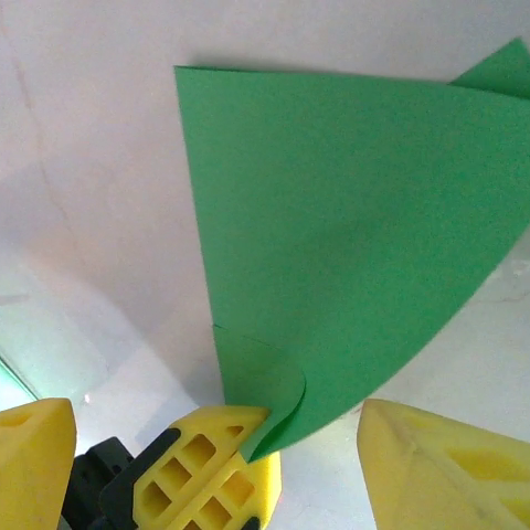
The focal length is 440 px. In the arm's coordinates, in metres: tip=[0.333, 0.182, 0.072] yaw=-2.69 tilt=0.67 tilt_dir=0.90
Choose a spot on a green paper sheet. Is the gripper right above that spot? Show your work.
Green paper sheet: pixel (361, 201)
Going straight down, the gripper lands at: (328, 274)
Gap right in the image ≈ 0.004 m
Gap up in the image ≈ 0.028 m
Image right, in the arm's axes = (cos(yaw), sin(yaw)) = (cos(-2.69), sin(-2.69)) = (-0.900, -0.436)
Image up, in the arm's axes = (-sin(yaw), cos(yaw)) = (0.436, -0.900)
Move = gap right × image right + gap up × image up = 0.004 × (-0.900, -0.436) + 0.028 × (0.436, -0.900) = (0.009, -0.027) m
Target = tip + move = (0.333, 0.182) + (0.009, -0.027) = (0.342, 0.155) m
Length of the move = √(0.009² + (-0.027)²) = 0.028 m
Lined up (within 0.02 m)? 0.028 ≥ 0.02, so no
